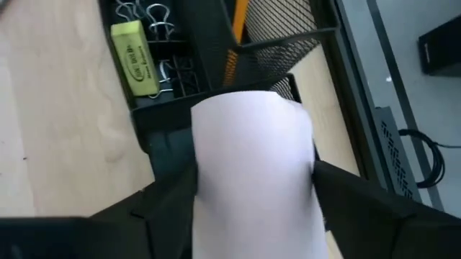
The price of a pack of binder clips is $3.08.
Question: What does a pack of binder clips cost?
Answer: A pack of binder clips costs $3.08.

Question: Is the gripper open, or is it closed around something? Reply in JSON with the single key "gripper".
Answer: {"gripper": "closed around something"}

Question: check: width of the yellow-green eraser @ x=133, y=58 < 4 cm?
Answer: yes

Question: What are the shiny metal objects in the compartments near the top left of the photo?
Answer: They are metal binder clips.

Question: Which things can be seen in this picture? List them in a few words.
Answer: White cylindrical object, eraser, binder clips, black organizer, cable

